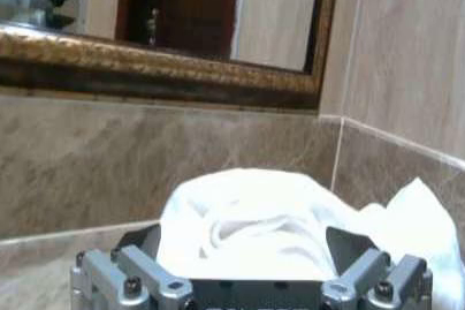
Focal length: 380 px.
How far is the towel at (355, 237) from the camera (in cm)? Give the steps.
Real size ~ 33.1 cm
Endpoints: (165, 203), (461, 256)
Size in the image = sqrt((461 - 165)**2 + (256 - 203)**2) = 301 px
Distance = focal length * real size / size in the image = 380 * 33.1 / 301 = 41.8 cm
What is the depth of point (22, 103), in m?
0.392
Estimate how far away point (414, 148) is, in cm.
60.6
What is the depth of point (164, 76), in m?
0.476
